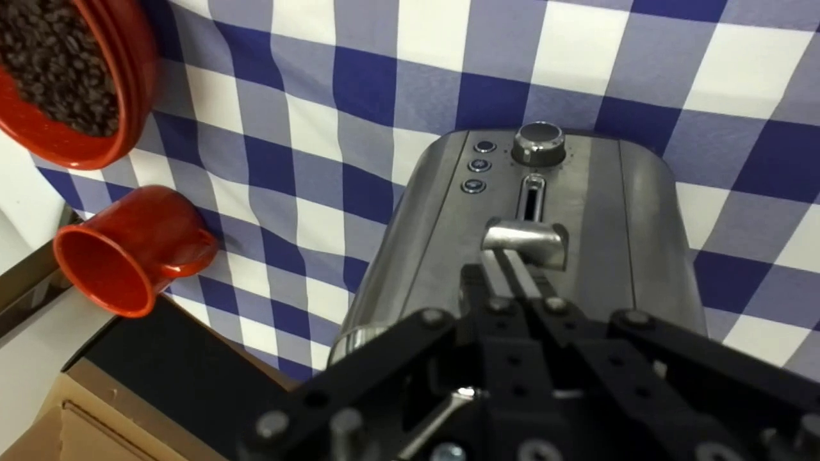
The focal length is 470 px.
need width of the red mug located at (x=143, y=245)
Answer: About 7.8 cm across.
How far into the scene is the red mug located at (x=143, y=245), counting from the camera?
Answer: 36.7 cm or so.
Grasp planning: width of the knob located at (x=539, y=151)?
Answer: My estimate is 2.5 cm.
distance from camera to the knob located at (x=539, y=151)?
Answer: It's roughly 23.8 cm from the lens.
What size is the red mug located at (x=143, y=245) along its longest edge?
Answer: I'd say 11.5 cm.
